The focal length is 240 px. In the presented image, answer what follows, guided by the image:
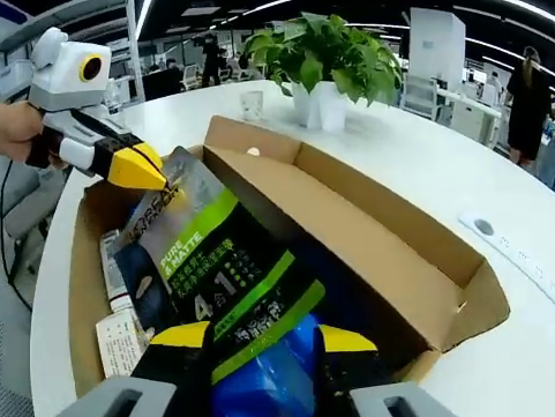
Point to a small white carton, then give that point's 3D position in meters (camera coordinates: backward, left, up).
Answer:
(119, 342), at (-0.103, 0.090, -0.078)

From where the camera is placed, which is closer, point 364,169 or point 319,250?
point 319,250

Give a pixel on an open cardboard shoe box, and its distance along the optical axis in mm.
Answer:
(390, 250), 197 mm

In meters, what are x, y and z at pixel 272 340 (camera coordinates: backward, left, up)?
(-0.102, 0.001, -0.061)

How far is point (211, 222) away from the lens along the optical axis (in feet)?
0.473

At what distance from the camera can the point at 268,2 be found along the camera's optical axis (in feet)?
14.075

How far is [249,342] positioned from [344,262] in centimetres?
6.5

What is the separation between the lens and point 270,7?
4581 millimetres

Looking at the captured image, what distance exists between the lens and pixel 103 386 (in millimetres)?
44

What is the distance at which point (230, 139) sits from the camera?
29.4 cm

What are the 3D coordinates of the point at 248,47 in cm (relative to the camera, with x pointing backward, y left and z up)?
(-51.7, 6.6, 40.6)

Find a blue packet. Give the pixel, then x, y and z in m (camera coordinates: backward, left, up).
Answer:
(269, 388), at (-0.090, 0.002, -0.083)

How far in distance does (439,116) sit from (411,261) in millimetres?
3335

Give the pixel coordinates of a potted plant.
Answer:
(327,59)

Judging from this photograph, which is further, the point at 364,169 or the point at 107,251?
the point at 364,169

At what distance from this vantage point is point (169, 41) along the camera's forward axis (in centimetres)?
478.1

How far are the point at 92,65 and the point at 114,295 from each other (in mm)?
204

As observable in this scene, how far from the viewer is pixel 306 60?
16.44 inches

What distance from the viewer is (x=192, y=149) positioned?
26.7 centimetres

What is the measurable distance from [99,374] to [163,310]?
66mm

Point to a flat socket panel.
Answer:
[515, 258]

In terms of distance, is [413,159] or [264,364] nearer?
[264,364]
